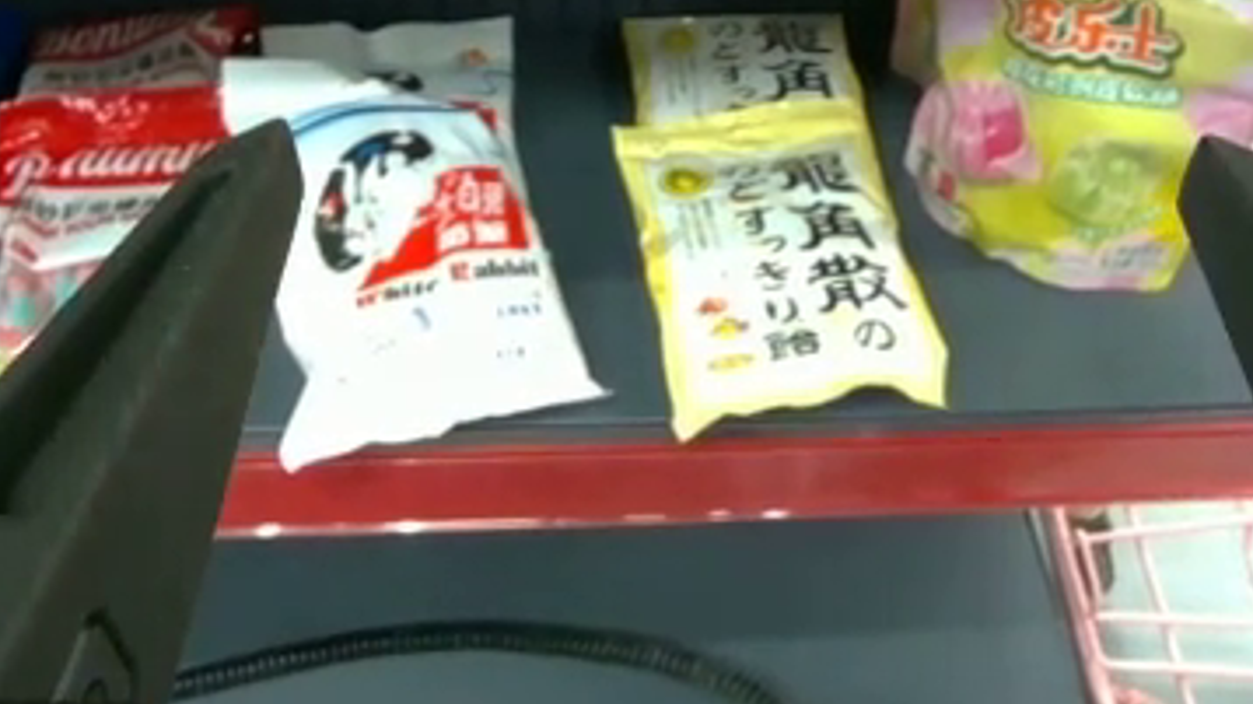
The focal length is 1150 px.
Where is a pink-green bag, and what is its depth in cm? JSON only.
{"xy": [1083, 26], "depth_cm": 49.9}
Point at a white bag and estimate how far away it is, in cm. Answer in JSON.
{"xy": [404, 236], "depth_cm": 51.1}
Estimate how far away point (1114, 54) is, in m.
0.498
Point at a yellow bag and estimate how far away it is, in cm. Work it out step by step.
Pixel: (768, 271)
Opposite edges: (653, 293), (896, 241)
Span in the image = √((896 - 653)² + (293 - 241)²) = 249 px
Physical span ≈ 12.0 cm
Depth = focal length × physical span / span in the image = 1150 × 12.0 / 249 = 55.4 cm
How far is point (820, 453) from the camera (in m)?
0.499
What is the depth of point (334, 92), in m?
0.541
